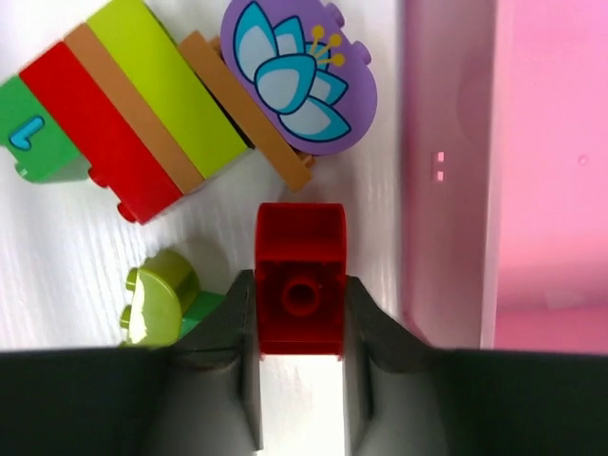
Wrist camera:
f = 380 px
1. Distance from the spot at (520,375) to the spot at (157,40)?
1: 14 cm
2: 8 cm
1
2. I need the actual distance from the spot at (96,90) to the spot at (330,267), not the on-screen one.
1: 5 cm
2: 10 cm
2
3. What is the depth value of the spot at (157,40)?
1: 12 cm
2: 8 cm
1
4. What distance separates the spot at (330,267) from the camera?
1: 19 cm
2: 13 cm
2
